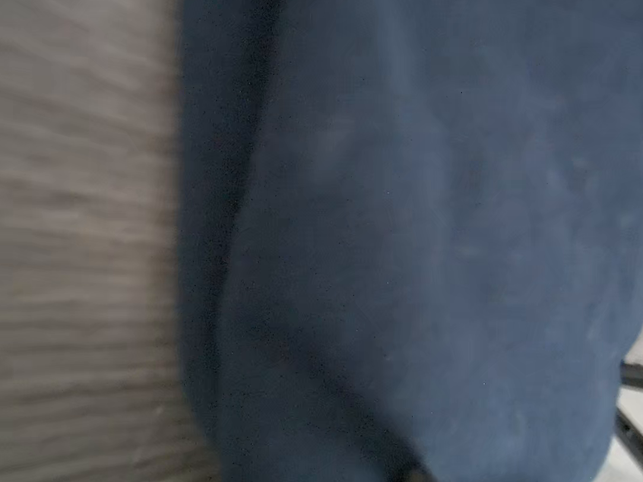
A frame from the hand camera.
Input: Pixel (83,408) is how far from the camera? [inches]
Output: approx. 2.7 in
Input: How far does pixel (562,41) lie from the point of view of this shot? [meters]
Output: approx. 0.087 m
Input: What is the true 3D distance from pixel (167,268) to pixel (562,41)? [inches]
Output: approx. 3.6 in
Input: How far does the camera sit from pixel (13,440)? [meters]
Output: approx. 0.062 m
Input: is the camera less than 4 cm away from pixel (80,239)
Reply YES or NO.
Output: NO
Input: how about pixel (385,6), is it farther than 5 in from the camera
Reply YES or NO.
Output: NO
